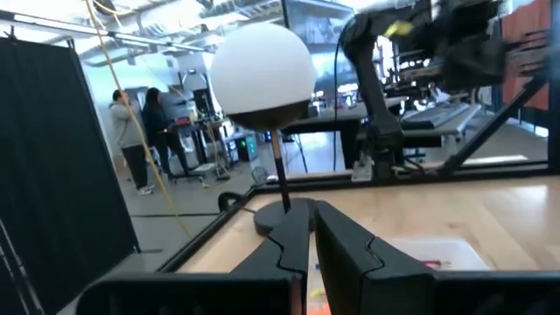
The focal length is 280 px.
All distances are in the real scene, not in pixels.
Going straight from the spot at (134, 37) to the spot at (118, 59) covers 0.43 m.
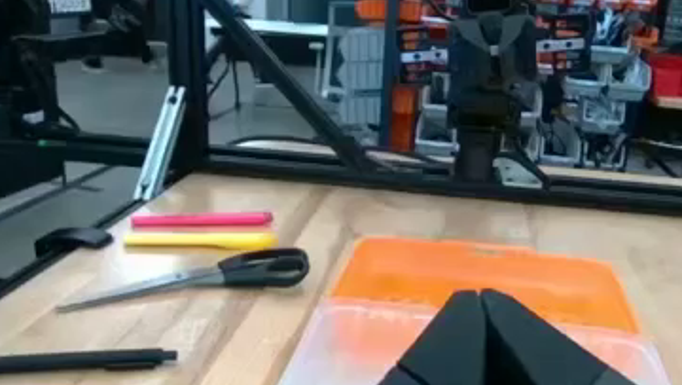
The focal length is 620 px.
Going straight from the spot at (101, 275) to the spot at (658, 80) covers 2.17 m.
